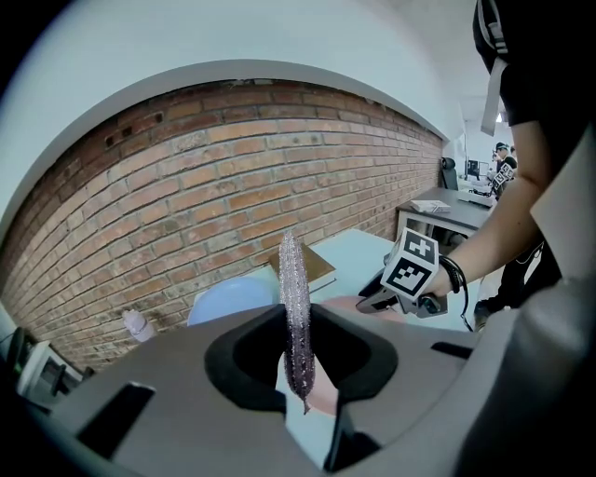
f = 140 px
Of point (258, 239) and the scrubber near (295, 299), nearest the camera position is the scrubber near (295, 299).
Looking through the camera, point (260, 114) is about 39.5 centimetres away.
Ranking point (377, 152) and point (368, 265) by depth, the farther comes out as point (377, 152).
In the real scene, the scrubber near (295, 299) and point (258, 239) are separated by 45.3 centimetres, point to point.
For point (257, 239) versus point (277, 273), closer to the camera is point (277, 273).
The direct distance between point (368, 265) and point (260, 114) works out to 65.6 centimetres.
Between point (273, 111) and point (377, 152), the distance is 64.6 centimetres.
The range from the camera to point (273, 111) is 41.0 centimetres.
